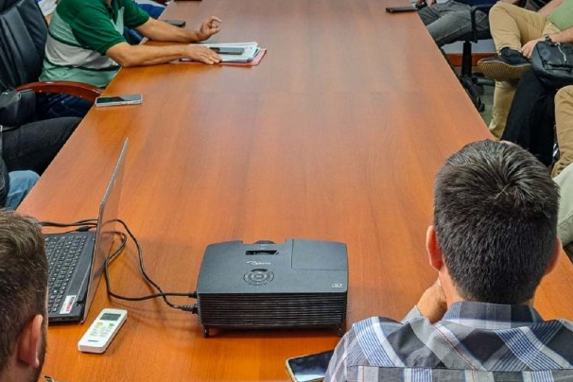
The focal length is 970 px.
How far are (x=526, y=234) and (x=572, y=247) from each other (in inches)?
62.6

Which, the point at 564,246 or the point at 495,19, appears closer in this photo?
the point at 564,246

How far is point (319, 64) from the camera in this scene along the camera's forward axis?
3700 millimetres

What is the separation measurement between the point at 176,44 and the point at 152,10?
1.87 metres

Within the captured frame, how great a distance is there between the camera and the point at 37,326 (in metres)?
1.22

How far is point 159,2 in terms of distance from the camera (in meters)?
5.82

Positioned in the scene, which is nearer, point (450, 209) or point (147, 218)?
point (450, 209)

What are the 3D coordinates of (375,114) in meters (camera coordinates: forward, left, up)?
(3.03, -0.28, 0.24)

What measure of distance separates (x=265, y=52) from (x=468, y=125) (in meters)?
1.25

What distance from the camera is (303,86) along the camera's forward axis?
11.1 ft

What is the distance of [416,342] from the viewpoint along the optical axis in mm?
1270

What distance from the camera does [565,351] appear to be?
1.25 metres

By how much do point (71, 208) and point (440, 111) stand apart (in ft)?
4.15

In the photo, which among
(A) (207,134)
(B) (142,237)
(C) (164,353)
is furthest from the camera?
(A) (207,134)

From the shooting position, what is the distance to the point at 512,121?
4297mm

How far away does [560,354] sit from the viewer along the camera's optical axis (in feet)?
4.09

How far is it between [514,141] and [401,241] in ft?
7.48

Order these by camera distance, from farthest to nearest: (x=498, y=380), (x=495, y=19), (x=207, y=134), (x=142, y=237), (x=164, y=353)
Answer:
(x=495, y=19) → (x=207, y=134) → (x=142, y=237) → (x=164, y=353) → (x=498, y=380)

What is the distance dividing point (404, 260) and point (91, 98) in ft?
6.67

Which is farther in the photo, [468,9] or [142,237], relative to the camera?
[468,9]

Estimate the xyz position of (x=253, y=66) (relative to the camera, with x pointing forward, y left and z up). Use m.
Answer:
(3.68, 0.12, 0.47)

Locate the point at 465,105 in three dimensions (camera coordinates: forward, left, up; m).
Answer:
(3.10, -0.58, 0.27)

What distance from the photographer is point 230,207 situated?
2.31 metres
